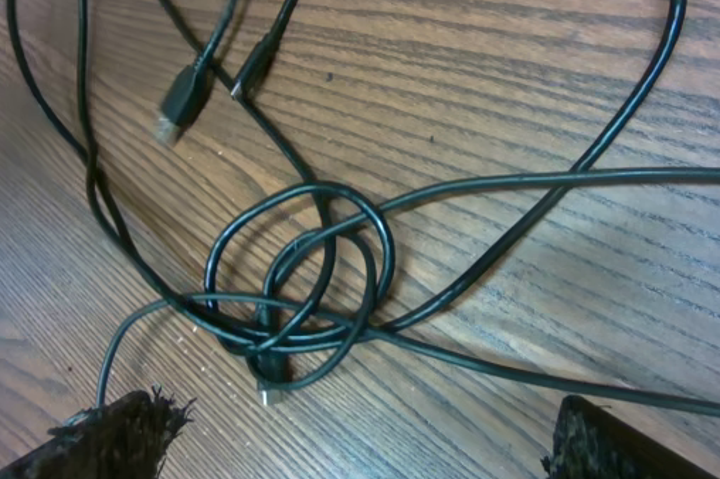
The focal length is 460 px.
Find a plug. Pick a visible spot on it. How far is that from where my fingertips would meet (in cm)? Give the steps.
Where the fingertips would meet: pixel (363, 417), depth ≈ 9.5 cm
Plug: pixel (184, 102), depth ≈ 23.0 cm
Forward = object depth - fingertip depth = 23.0 - 9.5 = 13.5 cm
Right of the fingertips ≈ -9.0 cm
Down from the fingertips ≈ -10.8 cm
Total distance = sqrt(forward^2 + right^2 + down^2) = sqrt(13.5^2 + (-9.0)^2 + (-10.8)^2) = 19.5 cm
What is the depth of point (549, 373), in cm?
16.0
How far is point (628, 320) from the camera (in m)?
0.151
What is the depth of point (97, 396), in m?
0.246
